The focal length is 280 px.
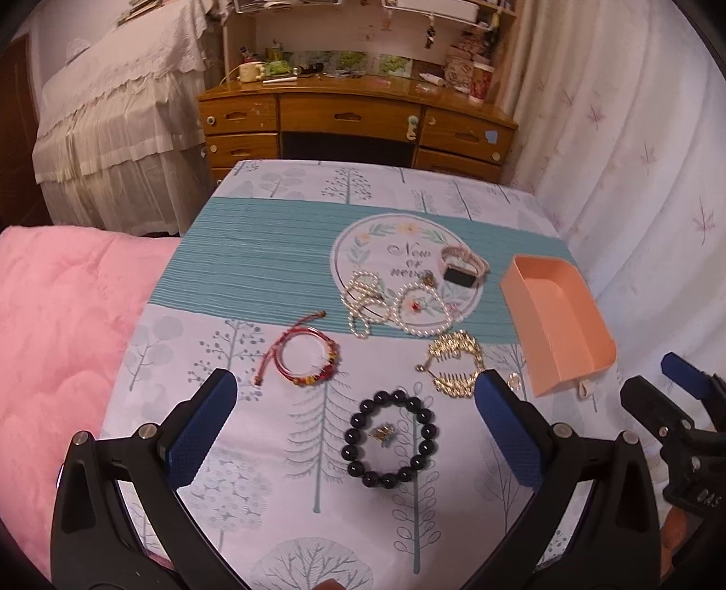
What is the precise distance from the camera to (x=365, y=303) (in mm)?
321

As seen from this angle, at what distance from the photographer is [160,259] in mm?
498

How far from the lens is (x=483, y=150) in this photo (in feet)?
2.83

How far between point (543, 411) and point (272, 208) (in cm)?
47.0

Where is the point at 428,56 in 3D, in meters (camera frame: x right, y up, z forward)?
(0.328, 1.156, 0.981)

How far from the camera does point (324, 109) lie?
810 millimetres

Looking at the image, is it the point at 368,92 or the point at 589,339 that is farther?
the point at 368,92

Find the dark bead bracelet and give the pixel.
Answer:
[387, 439]

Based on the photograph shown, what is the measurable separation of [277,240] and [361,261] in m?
0.12

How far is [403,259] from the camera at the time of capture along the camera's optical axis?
372 millimetres

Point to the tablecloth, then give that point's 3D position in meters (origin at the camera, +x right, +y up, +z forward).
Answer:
(254, 455), at (-0.096, -0.145, 0.210)

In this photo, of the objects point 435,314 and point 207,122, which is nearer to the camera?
point 435,314

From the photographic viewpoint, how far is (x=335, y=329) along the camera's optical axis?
0.30 meters

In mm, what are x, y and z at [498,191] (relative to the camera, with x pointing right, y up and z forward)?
(295, 220, 530)

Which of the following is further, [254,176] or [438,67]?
[438,67]

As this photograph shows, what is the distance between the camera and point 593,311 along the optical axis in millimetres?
295

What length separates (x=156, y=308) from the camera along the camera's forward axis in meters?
0.29

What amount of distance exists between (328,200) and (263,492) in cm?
41.1

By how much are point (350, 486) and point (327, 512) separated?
0.105ft
